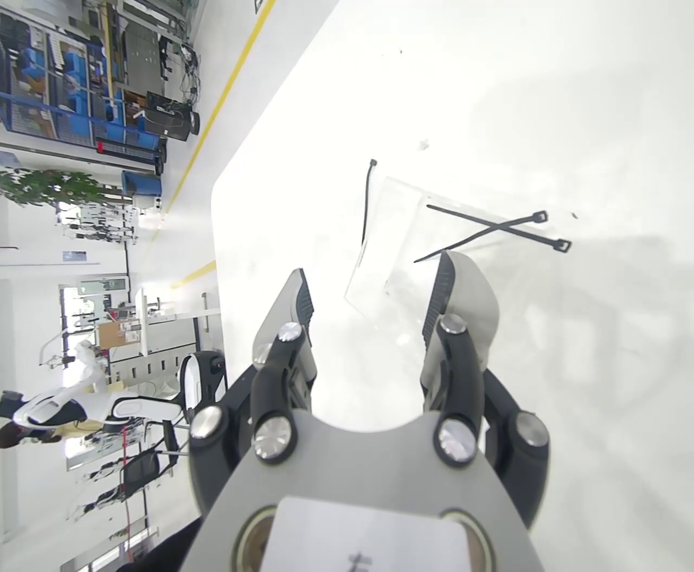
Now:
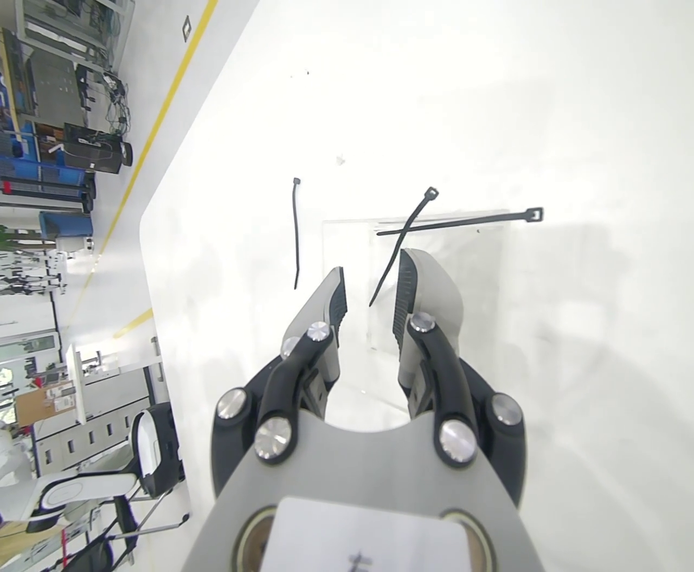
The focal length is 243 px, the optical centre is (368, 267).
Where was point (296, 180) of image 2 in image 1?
[373, 161]
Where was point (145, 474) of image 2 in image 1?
[188, 408]
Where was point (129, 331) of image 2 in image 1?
[184, 284]
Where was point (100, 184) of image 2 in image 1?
[170, 150]
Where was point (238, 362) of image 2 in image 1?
hidden
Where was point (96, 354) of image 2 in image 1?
[156, 300]
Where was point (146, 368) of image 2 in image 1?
[195, 319]
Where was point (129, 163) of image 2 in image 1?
[196, 132]
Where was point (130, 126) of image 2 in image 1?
[200, 96]
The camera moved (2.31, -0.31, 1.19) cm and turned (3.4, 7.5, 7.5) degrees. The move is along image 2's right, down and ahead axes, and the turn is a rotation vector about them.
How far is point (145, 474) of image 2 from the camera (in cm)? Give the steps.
In image 1: (188, 408)
Lens distortion: small
Corrected for the turn = (188, 408) rotated by (-3.4, -7.5, -7.5) degrees = (149, 474)
Parallax in x = 149 - 145 = 4 px, too small to triangulate
Depth: about 198.1 cm
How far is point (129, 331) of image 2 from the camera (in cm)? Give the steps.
In image 1: (184, 284)
Lens distortion: small
Corrected for the turn = (184, 284) rotated by (-3.4, -7.5, -7.5) degrees = (131, 331)
Parallax in x = 131 - 129 = 2 px, too small to triangulate
Depth: about 306.5 cm
